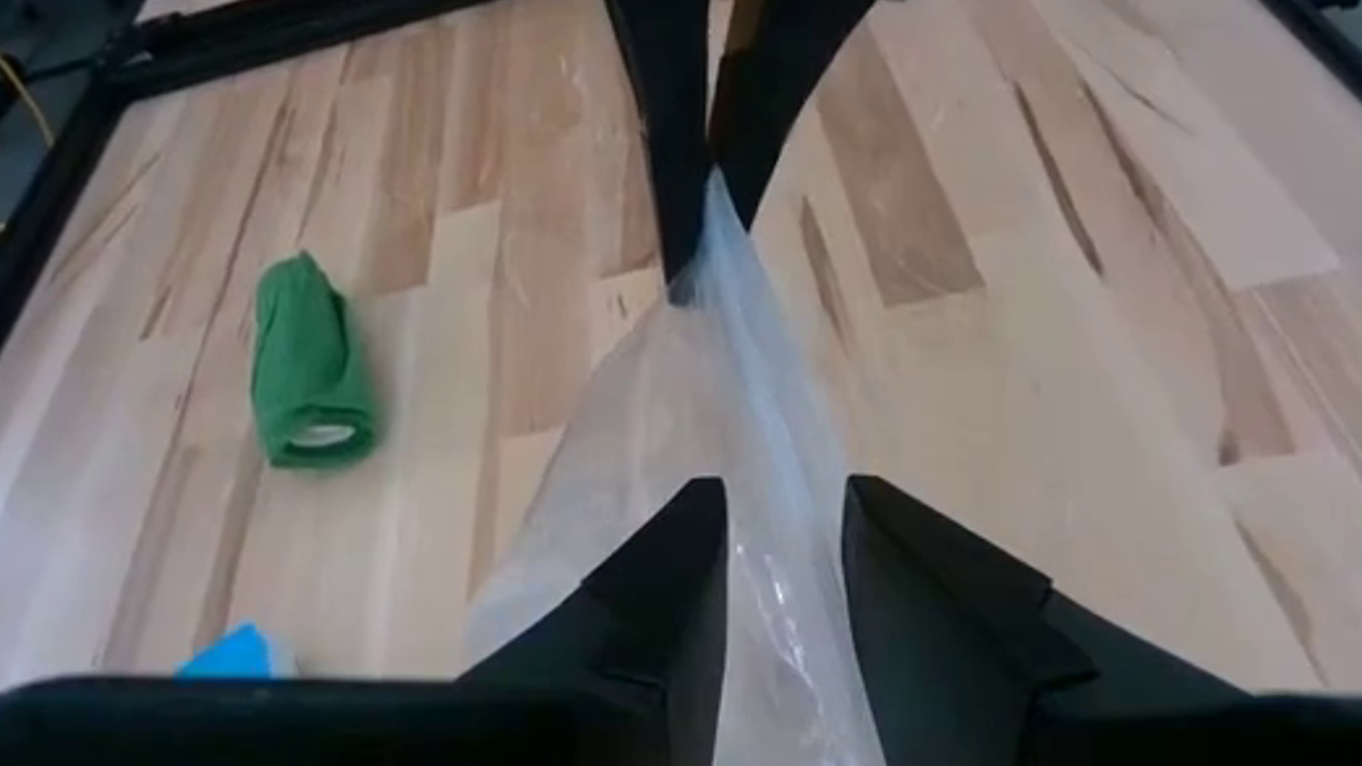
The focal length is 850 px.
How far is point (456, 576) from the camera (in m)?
0.340
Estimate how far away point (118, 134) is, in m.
0.632
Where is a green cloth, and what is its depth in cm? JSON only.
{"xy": [312, 388], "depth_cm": 36.9}
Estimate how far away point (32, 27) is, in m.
3.173
